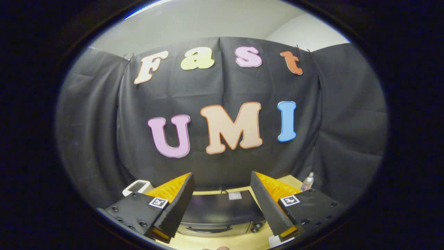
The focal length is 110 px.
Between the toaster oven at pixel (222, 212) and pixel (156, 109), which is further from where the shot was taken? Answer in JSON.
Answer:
{"result": "pixel (156, 109)"}
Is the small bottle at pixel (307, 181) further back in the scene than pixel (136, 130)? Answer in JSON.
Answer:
{"result": false}
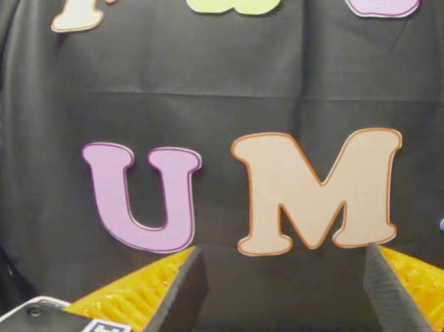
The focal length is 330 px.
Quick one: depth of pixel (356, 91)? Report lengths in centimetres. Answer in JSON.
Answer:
{"result_cm": 61.3}
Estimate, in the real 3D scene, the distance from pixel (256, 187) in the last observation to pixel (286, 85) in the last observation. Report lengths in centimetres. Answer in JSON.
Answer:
{"result_cm": 24.6}
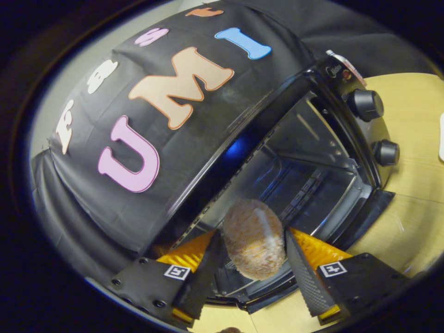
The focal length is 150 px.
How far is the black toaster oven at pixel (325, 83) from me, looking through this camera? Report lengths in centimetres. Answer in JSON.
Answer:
{"result_cm": 7.6}
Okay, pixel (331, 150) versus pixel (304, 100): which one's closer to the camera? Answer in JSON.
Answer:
{"result": "pixel (304, 100)"}
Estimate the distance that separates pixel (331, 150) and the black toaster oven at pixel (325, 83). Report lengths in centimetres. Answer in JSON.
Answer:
{"result_cm": 8.9}
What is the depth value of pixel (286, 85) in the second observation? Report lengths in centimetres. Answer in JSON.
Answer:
{"result_cm": 63.5}
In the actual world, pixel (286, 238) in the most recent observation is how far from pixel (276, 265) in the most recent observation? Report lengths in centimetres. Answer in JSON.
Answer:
{"result_cm": 3.1}
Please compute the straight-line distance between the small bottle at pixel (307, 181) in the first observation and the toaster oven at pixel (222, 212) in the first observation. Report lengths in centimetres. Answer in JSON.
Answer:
{"result_cm": 48.4}
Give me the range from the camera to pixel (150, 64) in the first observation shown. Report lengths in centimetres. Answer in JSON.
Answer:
{"result_cm": 58.5}
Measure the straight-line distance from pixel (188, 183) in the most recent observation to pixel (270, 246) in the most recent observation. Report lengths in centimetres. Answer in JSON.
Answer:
{"result_cm": 8.6}
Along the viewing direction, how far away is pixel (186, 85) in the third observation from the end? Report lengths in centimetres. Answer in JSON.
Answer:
{"result_cm": 61.2}
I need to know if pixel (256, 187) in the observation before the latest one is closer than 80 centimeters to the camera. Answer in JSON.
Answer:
{"result": true}
